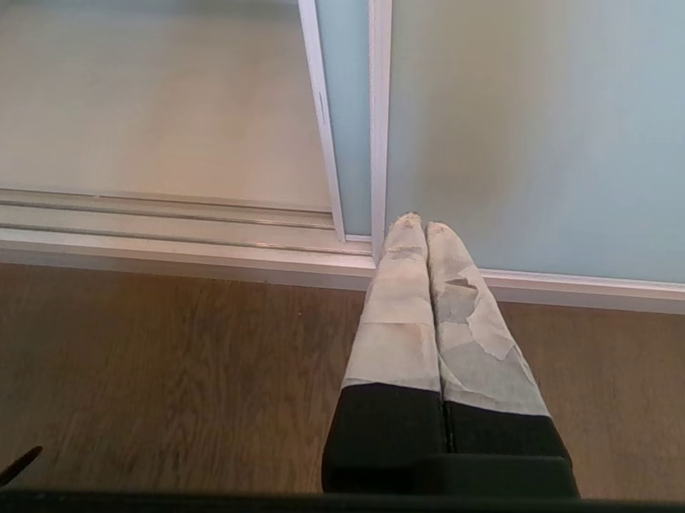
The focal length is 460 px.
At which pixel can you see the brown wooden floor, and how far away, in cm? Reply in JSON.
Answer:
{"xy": [133, 355], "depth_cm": 72.4}

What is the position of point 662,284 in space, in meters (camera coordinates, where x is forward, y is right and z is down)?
(0.635, 0.470, 0.041)

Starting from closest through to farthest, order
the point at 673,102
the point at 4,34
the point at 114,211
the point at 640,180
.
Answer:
1. the point at 673,102
2. the point at 640,180
3. the point at 114,211
4. the point at 4,34

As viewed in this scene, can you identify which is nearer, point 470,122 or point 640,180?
point 470,122

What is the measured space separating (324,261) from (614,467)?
507 millimetres

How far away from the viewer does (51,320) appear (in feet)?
2.482

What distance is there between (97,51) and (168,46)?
13.2 centimetres

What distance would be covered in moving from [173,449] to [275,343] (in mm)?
199

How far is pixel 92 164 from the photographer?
2.602 ft

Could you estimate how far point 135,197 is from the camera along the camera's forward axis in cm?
76.2

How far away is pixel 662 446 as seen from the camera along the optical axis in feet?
2.026

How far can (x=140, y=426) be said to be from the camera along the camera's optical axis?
67.7cm

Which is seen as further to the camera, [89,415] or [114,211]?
[114,211]

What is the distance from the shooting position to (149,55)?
0.896 metres

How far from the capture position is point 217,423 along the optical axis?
26.49 inches

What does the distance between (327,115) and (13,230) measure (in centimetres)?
57.8

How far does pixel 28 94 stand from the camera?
34.16 inches

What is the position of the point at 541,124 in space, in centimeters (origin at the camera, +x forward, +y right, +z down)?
(40.2, 18.0, -12.0)
